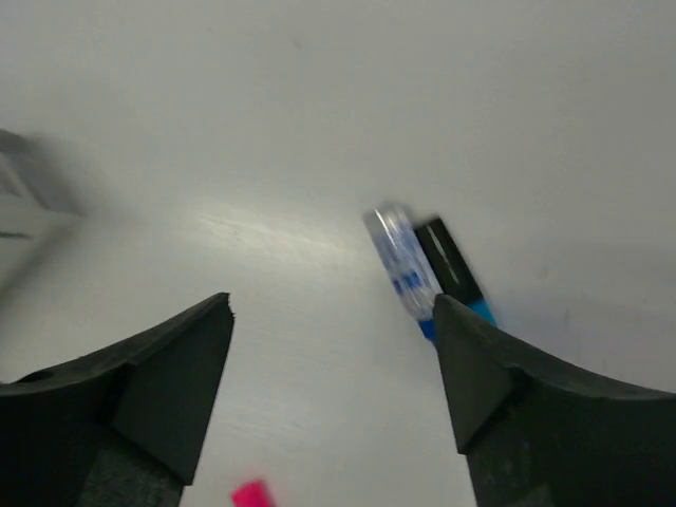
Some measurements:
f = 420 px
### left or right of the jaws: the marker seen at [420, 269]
With the gripper as reference, the marker seen at [420, 269] sits to the right.

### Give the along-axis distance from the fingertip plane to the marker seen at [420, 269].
The along-axis distance from the fingertips to the marker seen at [420, 269] works out to 10.7cm.

